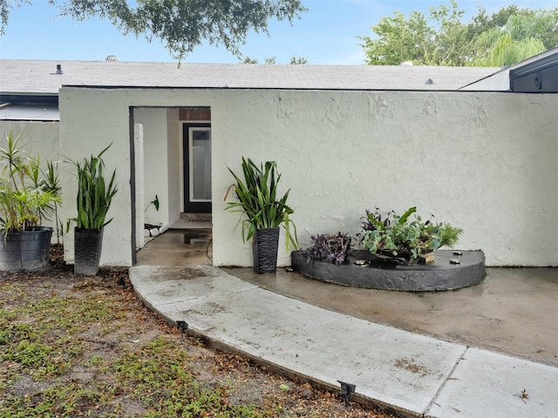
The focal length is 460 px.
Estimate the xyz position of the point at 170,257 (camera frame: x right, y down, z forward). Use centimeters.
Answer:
(-143, 64, 611)

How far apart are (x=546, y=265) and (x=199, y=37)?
5490 mm

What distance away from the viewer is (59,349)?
3.26m

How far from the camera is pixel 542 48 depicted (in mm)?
16562

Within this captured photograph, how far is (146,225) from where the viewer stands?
7.75m

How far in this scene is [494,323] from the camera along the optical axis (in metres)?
3.72

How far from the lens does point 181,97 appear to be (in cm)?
544

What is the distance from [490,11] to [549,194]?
89.0ft

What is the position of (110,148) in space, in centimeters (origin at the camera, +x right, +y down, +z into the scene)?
(-202, -73, 554)

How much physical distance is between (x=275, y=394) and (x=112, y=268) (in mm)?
3538

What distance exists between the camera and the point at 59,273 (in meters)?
5.38

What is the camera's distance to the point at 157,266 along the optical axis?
18.4ft

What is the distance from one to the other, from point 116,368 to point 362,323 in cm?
185

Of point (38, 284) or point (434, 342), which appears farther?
point (38, 284)

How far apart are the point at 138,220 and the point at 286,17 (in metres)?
3.58

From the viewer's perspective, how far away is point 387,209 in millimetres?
5637

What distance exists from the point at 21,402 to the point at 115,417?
22.5 inches

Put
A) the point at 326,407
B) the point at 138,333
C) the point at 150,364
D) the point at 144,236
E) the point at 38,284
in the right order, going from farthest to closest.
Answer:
the point at 144,236 → the point at 38,284 → the point at 138,333 → the point at 150,364 → the point at 326,407

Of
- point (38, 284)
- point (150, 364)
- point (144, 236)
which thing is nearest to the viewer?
point (150, 364)

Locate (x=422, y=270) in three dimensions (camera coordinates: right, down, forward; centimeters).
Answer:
(144, 62, 464)

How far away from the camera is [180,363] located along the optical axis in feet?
9.95

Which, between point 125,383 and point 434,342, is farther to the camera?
point 434,342

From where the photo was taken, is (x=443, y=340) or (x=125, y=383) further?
(x=443, y=340)
